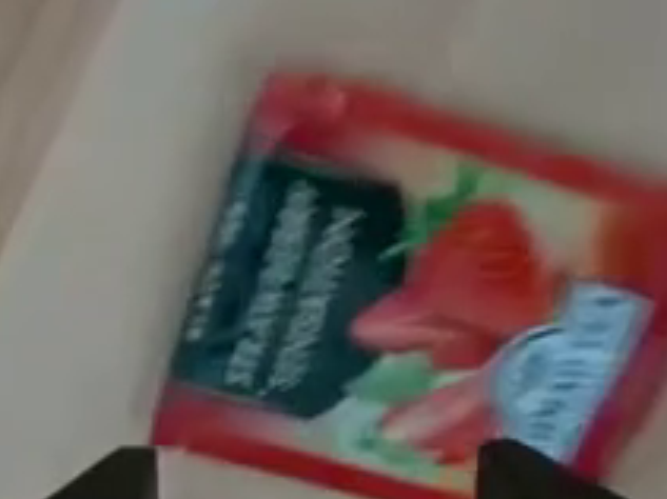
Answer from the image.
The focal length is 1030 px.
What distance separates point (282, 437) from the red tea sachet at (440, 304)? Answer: They're about 3.6 cm apart.
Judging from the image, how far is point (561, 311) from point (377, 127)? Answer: Just about 4.1 cm.
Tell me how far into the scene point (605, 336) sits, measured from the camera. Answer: Estimated at 16.5 cm.
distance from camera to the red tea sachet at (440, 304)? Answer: I'd say 16.2 cm.
